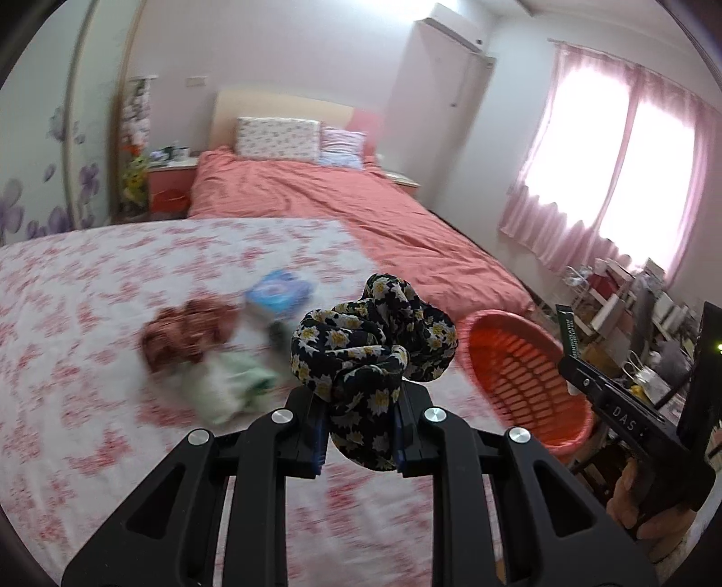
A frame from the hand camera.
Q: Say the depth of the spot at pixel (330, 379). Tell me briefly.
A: I'd say 0.082 m.
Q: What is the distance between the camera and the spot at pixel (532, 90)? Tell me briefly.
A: I'd say 1.851 m.
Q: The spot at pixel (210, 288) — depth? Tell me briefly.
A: I'd estimate 0.297 m.
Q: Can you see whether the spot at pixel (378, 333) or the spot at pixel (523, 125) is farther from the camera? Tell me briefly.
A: The more distant is the spot at pixel (523, 125).
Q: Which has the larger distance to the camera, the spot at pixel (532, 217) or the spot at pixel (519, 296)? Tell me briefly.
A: The spot at pixel (532, 217) is deeper.
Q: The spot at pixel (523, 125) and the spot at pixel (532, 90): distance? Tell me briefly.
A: Close to 0.451 m.
